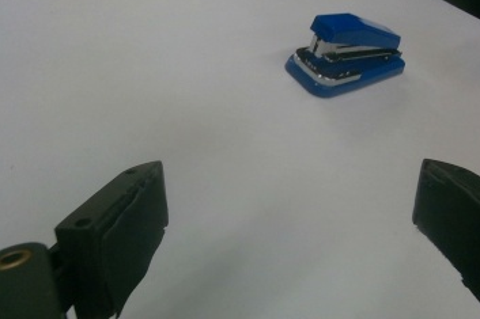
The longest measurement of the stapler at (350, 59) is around 112 mm.
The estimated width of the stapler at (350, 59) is 66 mm.
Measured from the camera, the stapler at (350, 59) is 265 mm away.
